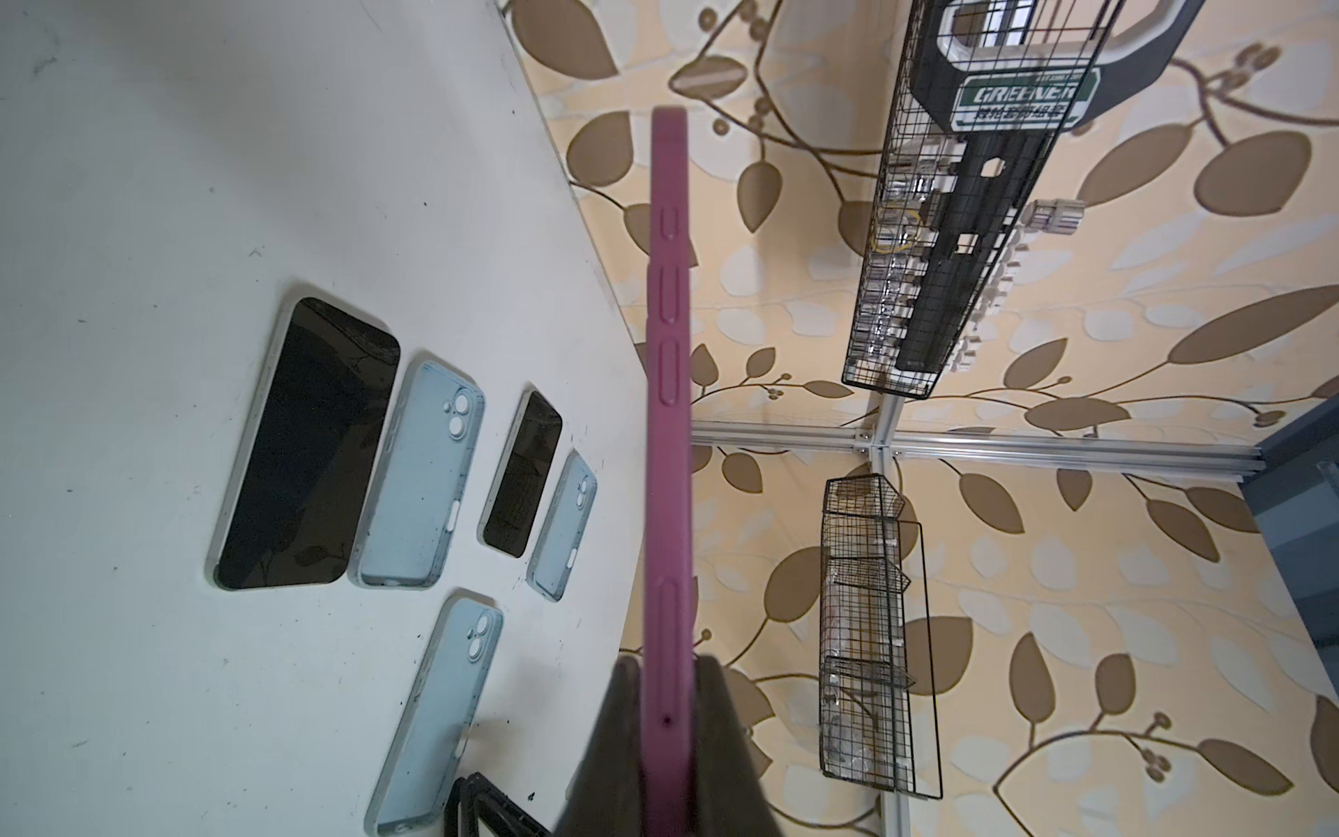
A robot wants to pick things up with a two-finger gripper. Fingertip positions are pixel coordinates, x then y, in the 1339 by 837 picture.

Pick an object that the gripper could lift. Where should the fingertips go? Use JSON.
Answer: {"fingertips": [[222, 430], [380, 457]]}

